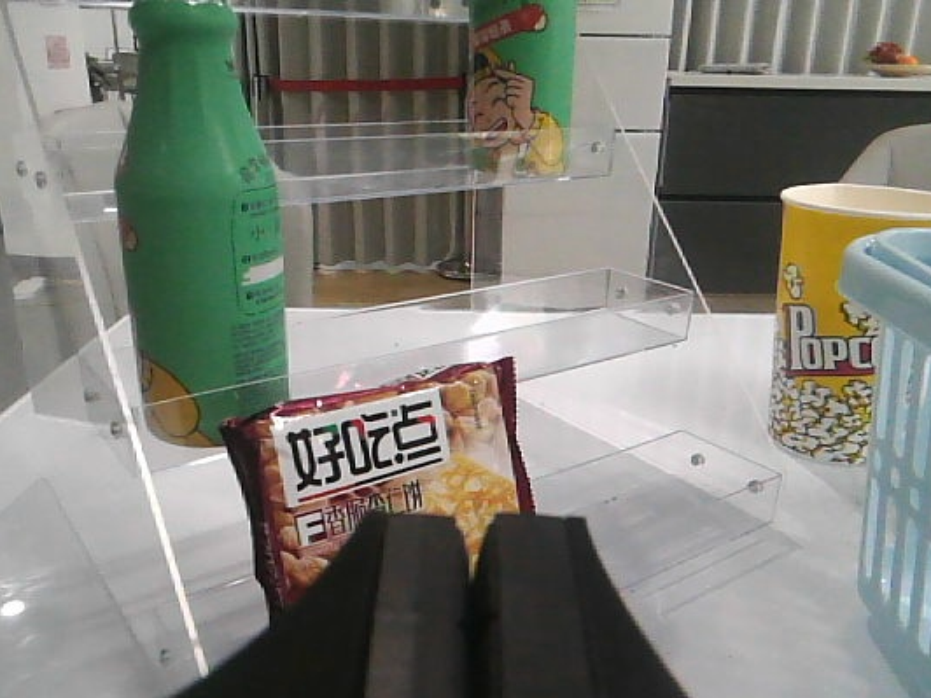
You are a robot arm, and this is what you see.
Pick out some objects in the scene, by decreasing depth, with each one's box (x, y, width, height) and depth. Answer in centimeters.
- green snack can: [467, 0, 109, 175]; 51.0 cm
- brown snack bag: [220, 359, 314, 253]; 38.8 cm
- green bottle: [116, 0, 171, 446]; 34.1 cm

